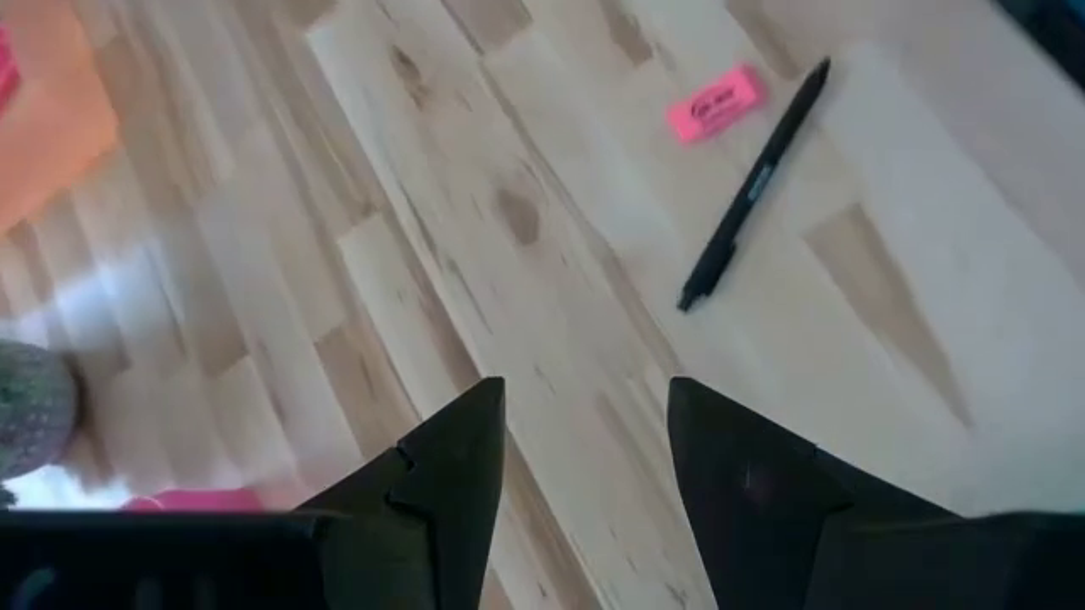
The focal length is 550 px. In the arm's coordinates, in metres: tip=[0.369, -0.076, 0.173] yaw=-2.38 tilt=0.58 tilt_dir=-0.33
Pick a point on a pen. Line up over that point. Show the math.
Pen: pixel (753, 183)
Going straight down, the gripper lands at: (671, 401)
Gap right in the image: about 0.046 m
Gap up in the image: about 0.108 m
Image right, in the arm's axes = (cos(yaw), sin(yaw)) = (cos(-2.38), sin(-2.38)) = (-0.724, -0.690)
Image up, in the arm's axes = (-sin(yaw), cos(yaw)) = (0.690, -0.724)
Move = gap right * image right + gap up * image up = 0.046 * (-0.724, -0.690) + 0.108 * (0.690, -0.724) = (0.041, -0.110) m
Target = tip + move = (0.369, -0.076) + (0.041, -0.110) = (0.410, -0.186) m
Distance to move = sqrt(0.041^2 + (-0.110)^2) = 0.117 m
Lined up before the move (within 0.02 m)? 0.117 >= 0.02, so no
